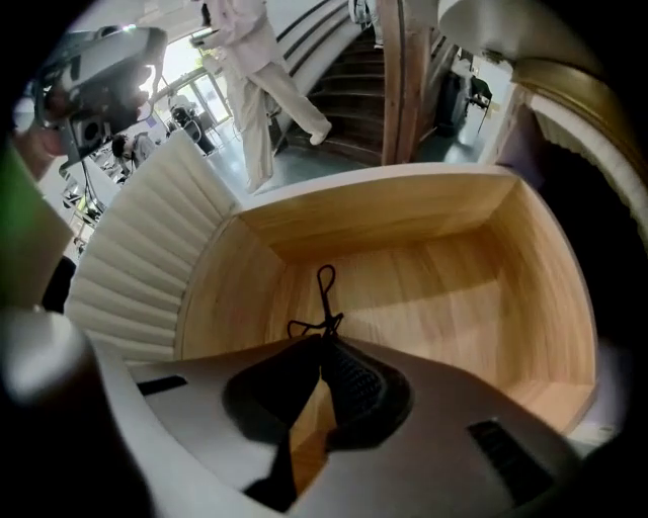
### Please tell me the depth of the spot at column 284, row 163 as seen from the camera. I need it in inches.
52.9 inches

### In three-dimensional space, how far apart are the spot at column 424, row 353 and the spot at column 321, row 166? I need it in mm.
1422 millimetres

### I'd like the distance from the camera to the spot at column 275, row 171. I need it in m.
1.321 metres

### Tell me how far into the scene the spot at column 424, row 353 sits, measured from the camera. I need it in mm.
126 millimetres

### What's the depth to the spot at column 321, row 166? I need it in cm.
120.9 centimetres

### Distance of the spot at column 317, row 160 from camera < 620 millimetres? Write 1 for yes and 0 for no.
0

